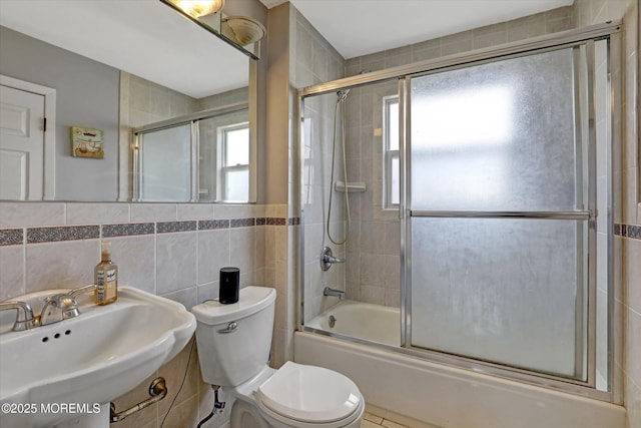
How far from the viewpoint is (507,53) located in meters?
1.40

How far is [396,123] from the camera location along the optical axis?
2203mm

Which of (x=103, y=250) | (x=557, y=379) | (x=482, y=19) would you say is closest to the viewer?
(x=103, y=250)

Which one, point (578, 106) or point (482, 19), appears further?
point (482, 19)

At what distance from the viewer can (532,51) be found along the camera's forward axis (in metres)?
1.37

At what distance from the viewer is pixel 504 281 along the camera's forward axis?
149 centimetres

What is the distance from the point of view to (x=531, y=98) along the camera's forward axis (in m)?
1.42

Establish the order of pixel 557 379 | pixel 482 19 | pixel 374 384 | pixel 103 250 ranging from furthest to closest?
1. pixel 482 19
2. pixel 374 384
3. pixel 557 379
4. pixel 103 250

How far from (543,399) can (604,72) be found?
141cm

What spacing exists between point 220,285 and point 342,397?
0.69 metres

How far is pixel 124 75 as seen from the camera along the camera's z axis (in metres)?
1.19

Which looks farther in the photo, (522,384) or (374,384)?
(374,384)

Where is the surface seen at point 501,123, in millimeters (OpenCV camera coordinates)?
(886, -442, 1465)

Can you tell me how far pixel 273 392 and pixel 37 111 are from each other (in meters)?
1.31

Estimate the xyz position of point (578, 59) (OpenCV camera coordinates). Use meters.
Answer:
(1.14, -0.68, 1.32)

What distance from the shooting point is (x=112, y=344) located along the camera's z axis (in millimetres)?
955

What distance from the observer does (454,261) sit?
1.60 meters

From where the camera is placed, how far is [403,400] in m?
1.56

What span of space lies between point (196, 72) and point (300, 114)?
651mm

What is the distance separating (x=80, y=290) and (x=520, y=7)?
2.67 m

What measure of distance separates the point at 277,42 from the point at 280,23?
0.38 feet

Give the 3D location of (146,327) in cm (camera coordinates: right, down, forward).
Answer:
(-58, 38, 99)
